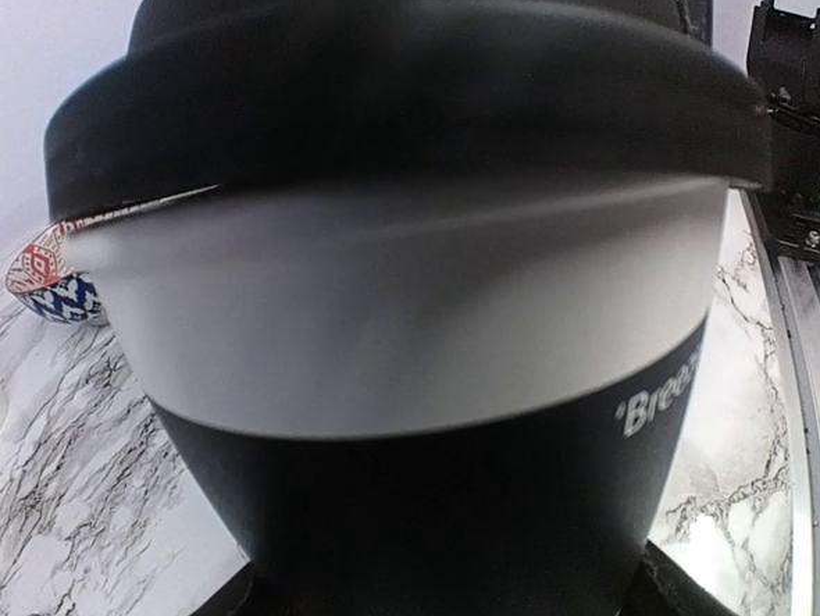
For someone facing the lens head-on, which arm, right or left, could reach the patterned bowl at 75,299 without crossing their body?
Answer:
right
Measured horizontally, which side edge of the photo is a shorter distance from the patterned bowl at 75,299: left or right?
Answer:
left
